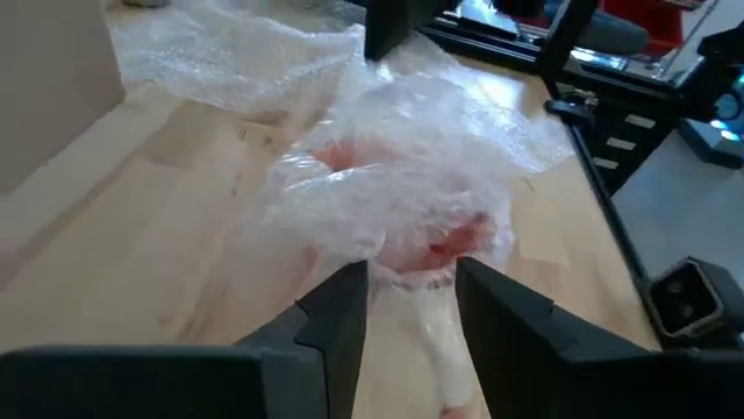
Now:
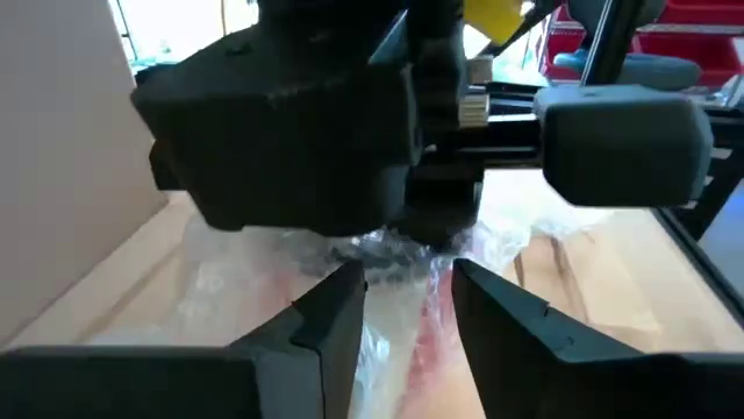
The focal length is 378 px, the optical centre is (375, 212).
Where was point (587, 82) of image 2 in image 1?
[553, 36]
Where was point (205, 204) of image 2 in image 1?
moved
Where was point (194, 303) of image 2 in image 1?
[167, 205]
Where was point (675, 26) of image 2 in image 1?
out of view
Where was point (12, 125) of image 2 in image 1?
out of view
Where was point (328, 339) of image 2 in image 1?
on the gripper
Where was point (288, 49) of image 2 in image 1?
moved
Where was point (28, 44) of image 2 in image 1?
out of view
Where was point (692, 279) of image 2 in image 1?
[601, 227]
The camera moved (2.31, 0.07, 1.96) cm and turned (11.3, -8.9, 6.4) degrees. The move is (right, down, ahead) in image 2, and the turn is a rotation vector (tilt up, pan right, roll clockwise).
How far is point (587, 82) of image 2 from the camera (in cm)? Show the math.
Same point in image 1: (553, 36)
Lens distortion: small
With the camera's turn undone = (553, 36) rotated by (-11.3, 8.9, -6.4) degrees = (596, 88)
Disparity in x = 596 − 587 = 9 px, too small to triangulate
Depth by eye ≈ 52.6 cm
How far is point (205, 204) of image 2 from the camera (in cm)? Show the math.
Same point in image 1: it moved, so can't triangulate
Depth by eye ≈ 8.9 cm
